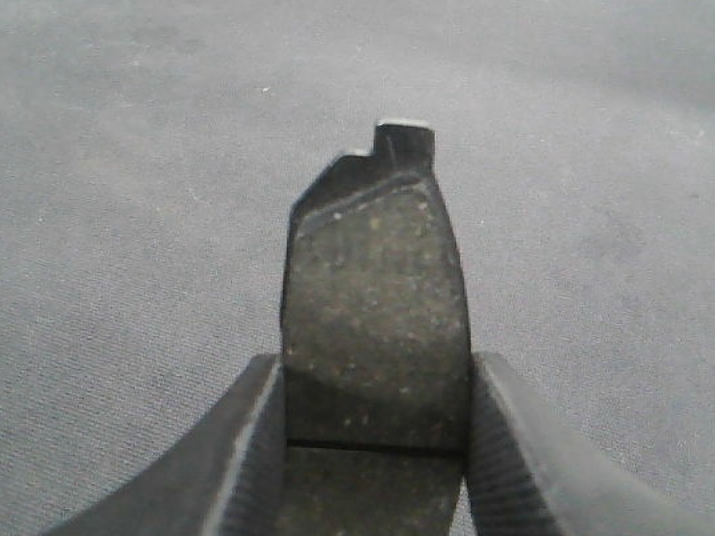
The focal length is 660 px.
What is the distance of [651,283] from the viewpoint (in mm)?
445

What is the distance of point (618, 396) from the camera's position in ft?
1.249

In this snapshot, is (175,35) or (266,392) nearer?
(266,392)

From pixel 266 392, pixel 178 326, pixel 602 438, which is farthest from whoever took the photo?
pixel 178 326

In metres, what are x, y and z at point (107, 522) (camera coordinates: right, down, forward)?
(-0.029, 0.029, 0.080)

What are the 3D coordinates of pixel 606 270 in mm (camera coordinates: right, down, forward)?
(170, 2, 451)

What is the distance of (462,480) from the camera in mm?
126

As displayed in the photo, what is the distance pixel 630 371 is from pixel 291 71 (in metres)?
0.385

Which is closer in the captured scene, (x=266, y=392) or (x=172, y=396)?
(x=266, y=392)

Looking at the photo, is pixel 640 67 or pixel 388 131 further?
pixel 640 67

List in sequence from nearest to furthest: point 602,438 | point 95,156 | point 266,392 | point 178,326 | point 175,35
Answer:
1. point 266,392
2. point 602,438
3. point 178,326
4. point 95,156
5. point 175,35

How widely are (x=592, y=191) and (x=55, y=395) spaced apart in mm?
394

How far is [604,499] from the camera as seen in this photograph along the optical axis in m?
0.076

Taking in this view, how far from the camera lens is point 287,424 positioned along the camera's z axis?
117 millimetres

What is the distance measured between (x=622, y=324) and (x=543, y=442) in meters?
0.357

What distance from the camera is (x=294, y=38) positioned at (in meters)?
0.640

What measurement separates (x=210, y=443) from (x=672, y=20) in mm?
814

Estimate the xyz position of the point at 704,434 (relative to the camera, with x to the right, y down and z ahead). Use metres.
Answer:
(0.191, 0.091, 0.368)

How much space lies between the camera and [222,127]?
53.1cm

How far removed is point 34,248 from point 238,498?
39.8cm

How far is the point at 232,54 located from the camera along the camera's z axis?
0.611 metres

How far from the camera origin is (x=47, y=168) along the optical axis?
0.482m

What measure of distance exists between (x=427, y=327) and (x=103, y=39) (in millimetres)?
593
